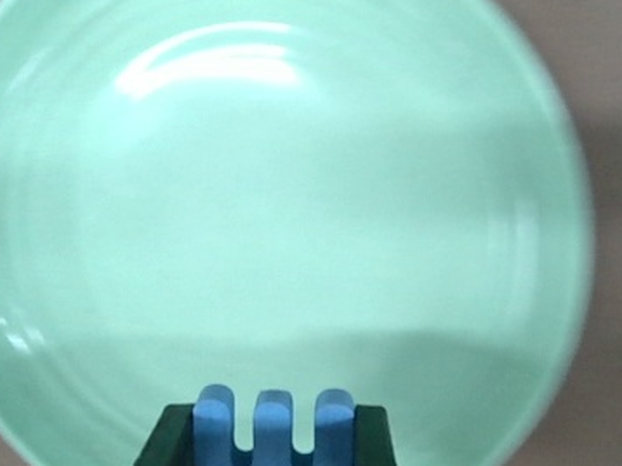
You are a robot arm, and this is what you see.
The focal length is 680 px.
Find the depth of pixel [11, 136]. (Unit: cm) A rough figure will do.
About 21 cm
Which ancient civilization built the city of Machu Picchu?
The Inca civilization built Machu Picchu.
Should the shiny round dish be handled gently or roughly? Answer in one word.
Gently
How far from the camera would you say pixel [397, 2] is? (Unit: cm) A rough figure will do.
About 19 cm
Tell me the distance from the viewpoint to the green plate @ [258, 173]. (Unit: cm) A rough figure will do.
About 21 cm
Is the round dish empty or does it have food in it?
The round dish is empty.
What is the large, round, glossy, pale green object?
It is a plate or shallow dish.
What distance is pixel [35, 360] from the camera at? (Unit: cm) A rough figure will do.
About 23 cm
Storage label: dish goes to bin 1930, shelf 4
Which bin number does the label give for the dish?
The label gives bin 1930.
